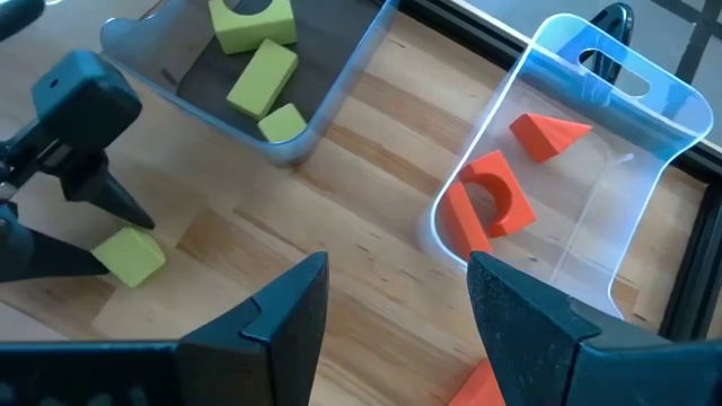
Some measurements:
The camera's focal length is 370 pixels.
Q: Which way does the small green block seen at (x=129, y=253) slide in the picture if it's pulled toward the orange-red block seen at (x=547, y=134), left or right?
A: Right
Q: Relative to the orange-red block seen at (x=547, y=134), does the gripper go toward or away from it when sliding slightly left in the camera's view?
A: Away from
